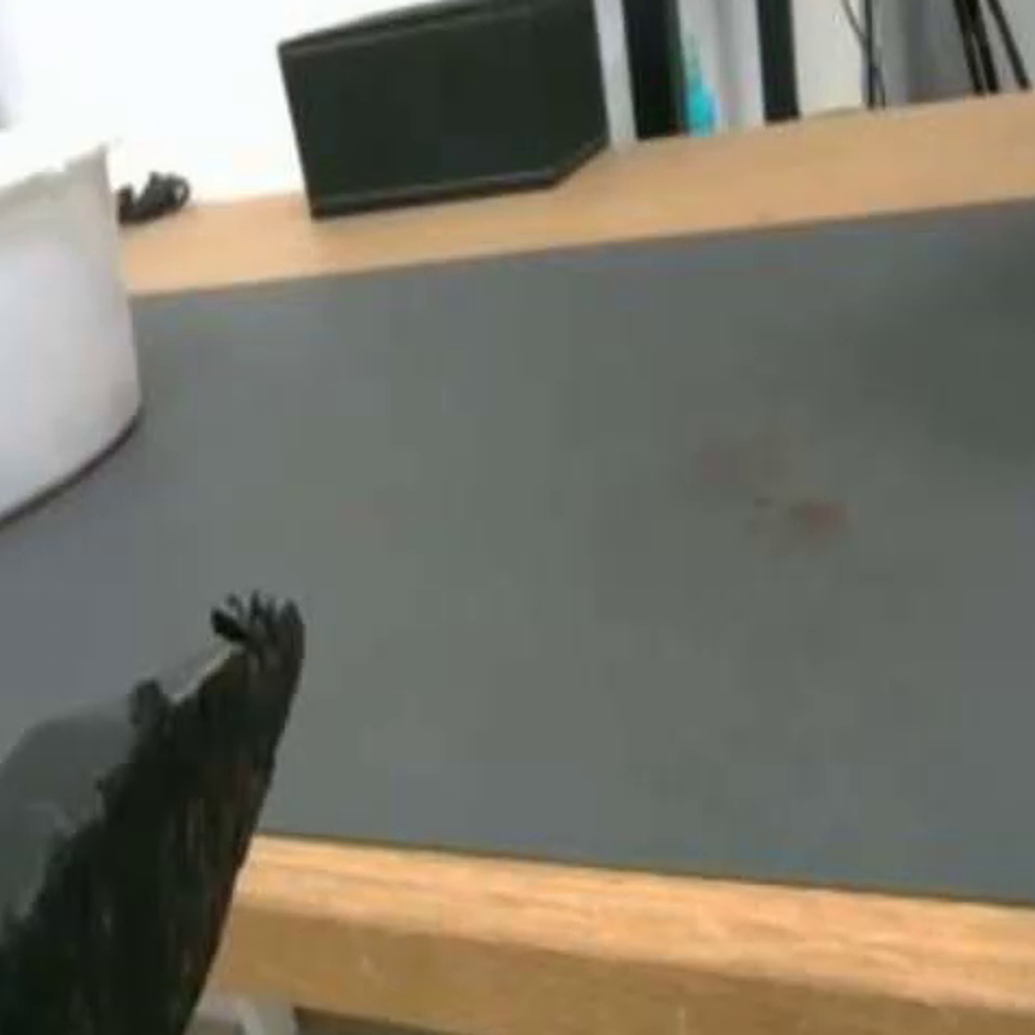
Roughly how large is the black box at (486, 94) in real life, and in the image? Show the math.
Real size ≈ 22.6 cm
Endpoints: (297, 133), (601, 71)
Size in pixels = √((601 - 297)² + (133 - 71)²) = 310 px
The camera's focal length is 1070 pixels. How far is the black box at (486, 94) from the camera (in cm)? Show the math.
Depth = focal length × real size / size in pixels = 1070 × 22.6 / 310 = 78.0 cm
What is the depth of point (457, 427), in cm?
42.5
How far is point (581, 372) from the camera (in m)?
0.44
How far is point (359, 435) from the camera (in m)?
0.44
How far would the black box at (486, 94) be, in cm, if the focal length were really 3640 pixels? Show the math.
Depth = focal length × real size / size in pixels = 3640 × 22.6 / 310 = 265.4 cm
